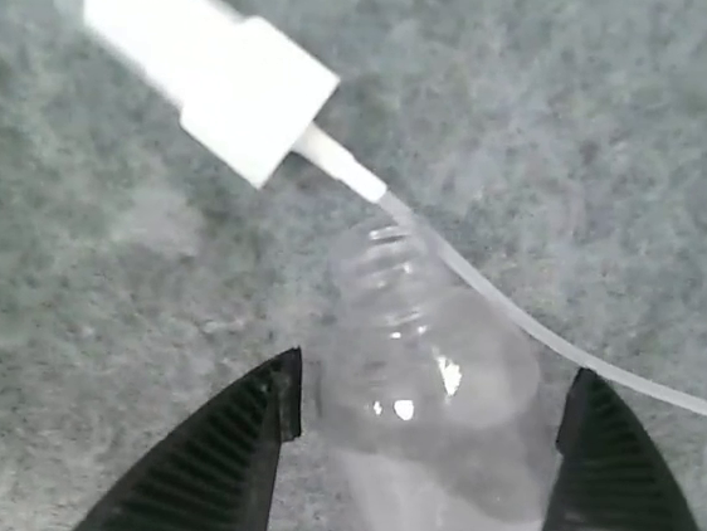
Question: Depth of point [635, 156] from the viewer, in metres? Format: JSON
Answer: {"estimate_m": 0.108}

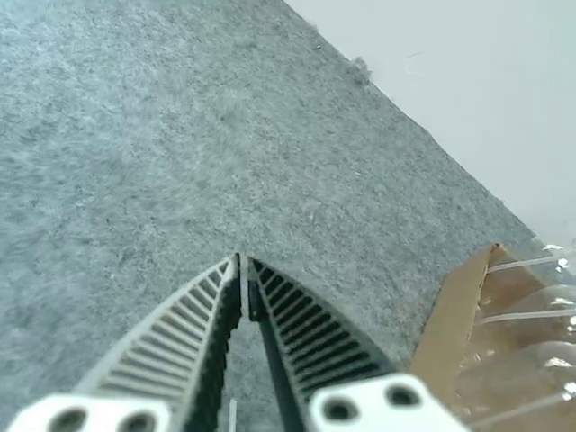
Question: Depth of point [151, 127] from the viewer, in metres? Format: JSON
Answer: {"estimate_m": 0.294}

